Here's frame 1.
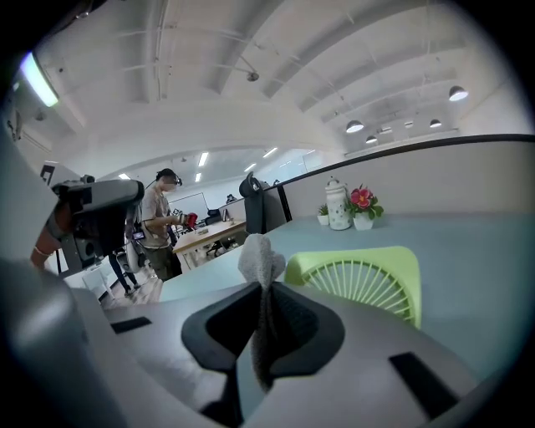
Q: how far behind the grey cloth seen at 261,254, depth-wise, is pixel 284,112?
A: 9.7 feet
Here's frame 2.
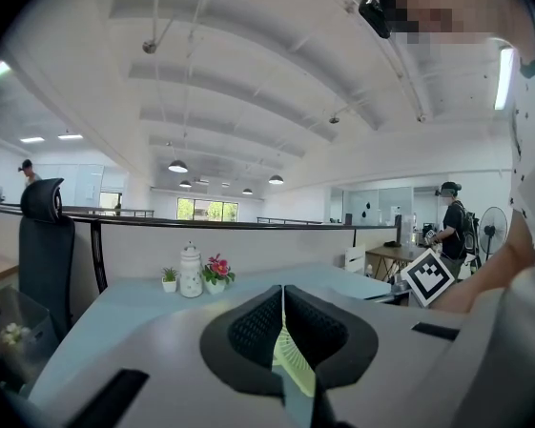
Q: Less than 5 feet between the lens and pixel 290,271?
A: yes
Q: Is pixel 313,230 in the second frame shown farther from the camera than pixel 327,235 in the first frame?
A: yes
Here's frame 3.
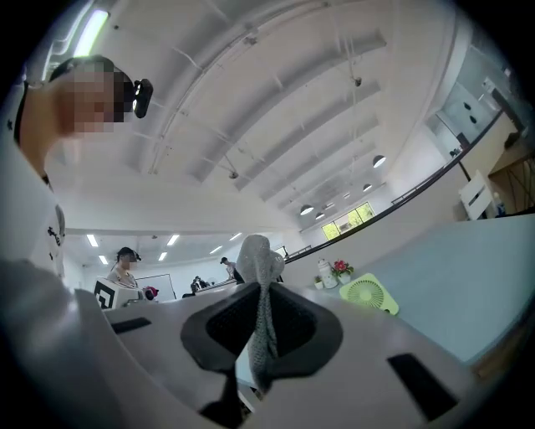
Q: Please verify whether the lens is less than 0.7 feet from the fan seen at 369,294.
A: no
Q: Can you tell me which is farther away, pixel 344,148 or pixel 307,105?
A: pixel 344,148
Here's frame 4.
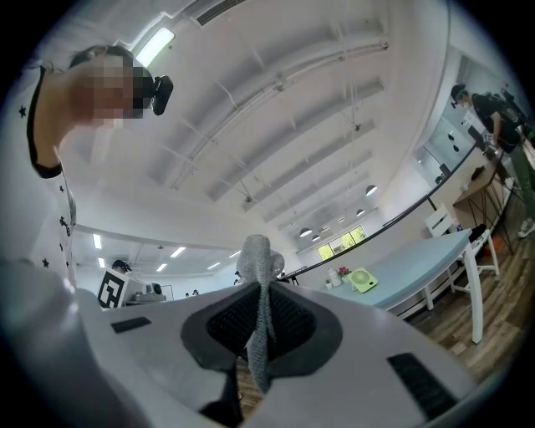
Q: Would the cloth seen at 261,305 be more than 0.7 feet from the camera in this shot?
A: no
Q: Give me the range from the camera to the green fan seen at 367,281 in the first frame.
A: 0.3 feet
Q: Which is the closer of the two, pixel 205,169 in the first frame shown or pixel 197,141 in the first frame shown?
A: pixel 197,141 in the first frame shown
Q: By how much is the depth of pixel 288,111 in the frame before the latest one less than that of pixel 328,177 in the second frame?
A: 6.5 feet
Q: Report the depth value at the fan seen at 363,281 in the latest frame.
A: 2.0 feet
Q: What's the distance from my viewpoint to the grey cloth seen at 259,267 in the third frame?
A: 0.3 feet
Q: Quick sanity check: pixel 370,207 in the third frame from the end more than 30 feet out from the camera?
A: no
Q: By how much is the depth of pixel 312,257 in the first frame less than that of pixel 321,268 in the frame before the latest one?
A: 1.9 feet
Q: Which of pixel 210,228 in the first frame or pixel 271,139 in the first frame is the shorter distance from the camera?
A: pixel 210,228 in the first frame
